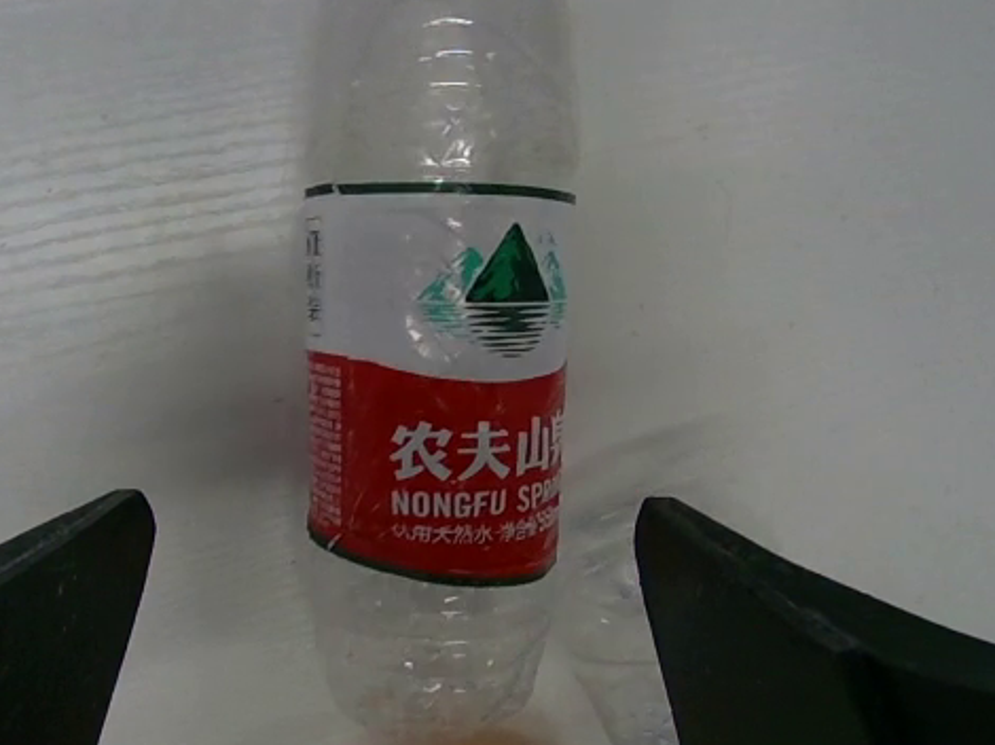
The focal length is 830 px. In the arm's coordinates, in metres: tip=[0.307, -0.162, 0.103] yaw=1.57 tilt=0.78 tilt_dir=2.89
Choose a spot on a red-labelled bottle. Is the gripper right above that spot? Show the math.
Red-labelled bottle: at (437, 426)
Spot straight below the gripper: (365, 479)
Error right in the image ~ 0.014 m
Error up in the image ~ 0.011 m
Image right, in the arm's axes = (cos(yaw), sin(yaw)) = (cos(1.57), sin(1.57)) = (0.001, 1.000)
Image up, in the arm's axes = (-sin(yaw), cos(yaw)) = (-1.000, 0.001)
Move = error right * image right + error up * image up = 0.014 * (0.001, 1.000) + 0.011 * (-1.000, 0.001) = (-0.011, 0.014) m
Target = tip + move = (0.307, -0.162) + (-0.011, 0.014) = (0.296, -0.148) m
Length of the move = sqrt((-0.011)**2 + 0.014**2) = 0.018 m
Lined up (within 0.02 m)? 0.018 < 0.02, so yes
